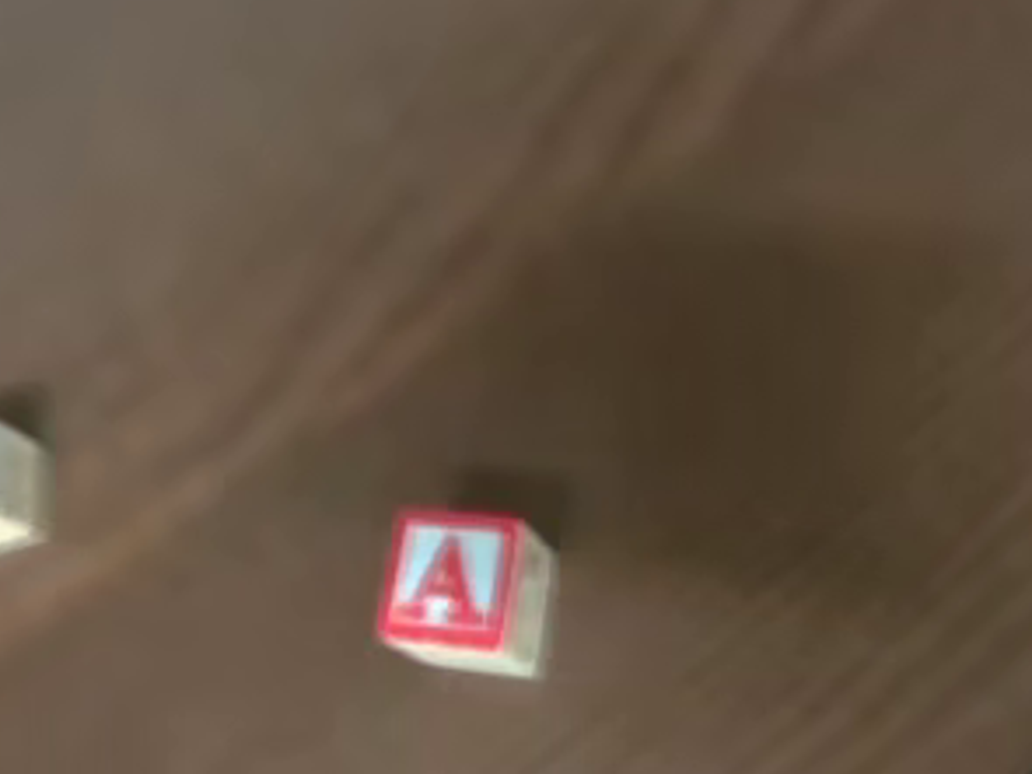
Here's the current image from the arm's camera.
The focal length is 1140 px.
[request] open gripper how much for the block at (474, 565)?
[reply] 38 mm.
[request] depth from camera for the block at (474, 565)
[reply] 246 mm.
